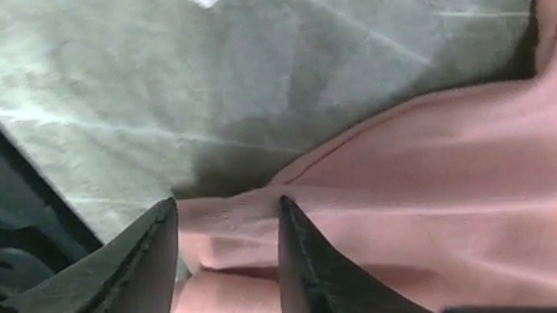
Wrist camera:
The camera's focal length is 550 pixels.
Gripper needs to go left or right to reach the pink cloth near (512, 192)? right
